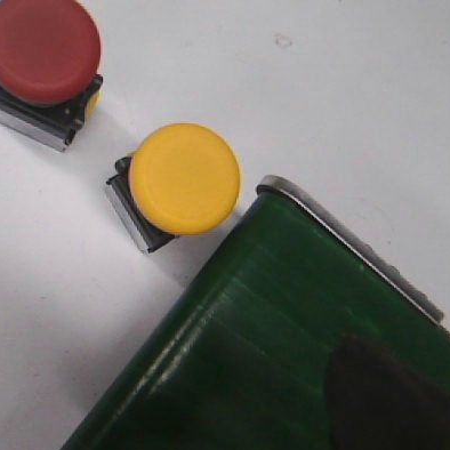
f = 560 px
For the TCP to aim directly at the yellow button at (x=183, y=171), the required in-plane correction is 0.9 cm to the right and 3.0 cm up.
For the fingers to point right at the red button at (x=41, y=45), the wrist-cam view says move up.
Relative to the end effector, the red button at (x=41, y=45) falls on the left.
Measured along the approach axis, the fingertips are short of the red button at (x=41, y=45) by 10.1 cm.
